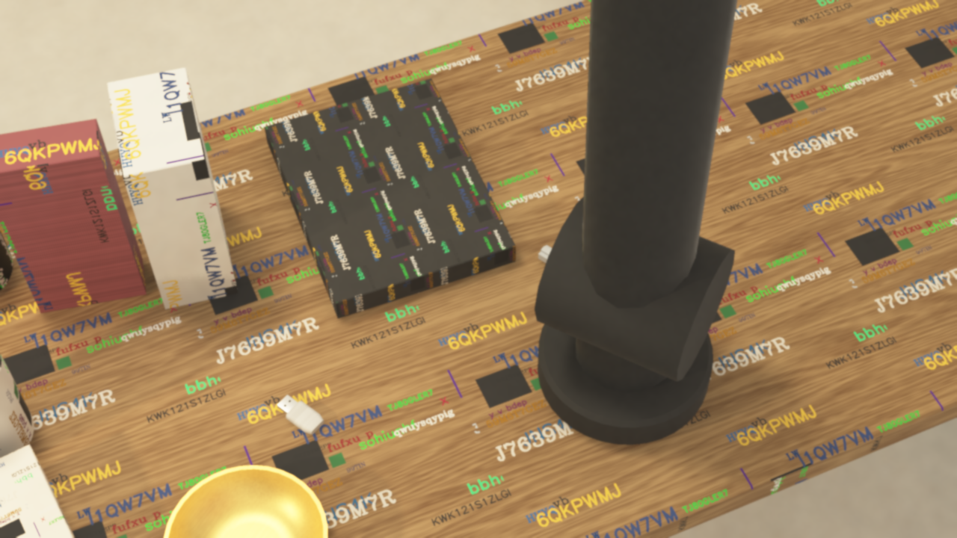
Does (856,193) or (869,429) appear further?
(856,193)

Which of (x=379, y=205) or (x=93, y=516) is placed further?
(x=379, y=205)

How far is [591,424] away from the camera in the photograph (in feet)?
3.666

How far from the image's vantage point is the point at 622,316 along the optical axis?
1.029 meters

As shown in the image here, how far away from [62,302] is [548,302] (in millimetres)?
419

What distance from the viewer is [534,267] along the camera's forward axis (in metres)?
1.233

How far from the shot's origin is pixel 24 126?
229.4cm

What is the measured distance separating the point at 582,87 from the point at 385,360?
13.39 inches

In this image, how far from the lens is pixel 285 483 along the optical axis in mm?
1092

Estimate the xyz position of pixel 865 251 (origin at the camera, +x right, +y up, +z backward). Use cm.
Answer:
(32.7, 1.5, -124.0)

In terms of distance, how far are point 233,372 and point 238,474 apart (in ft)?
0.356

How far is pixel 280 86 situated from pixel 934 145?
127.3cm

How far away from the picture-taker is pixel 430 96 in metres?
1.313

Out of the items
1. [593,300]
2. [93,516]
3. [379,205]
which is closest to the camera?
[593,300]

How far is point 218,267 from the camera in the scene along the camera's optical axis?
118.3 centimetres

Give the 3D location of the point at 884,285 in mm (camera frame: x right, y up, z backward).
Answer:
(338, -13, -1220)

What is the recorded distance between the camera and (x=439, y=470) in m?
1.123
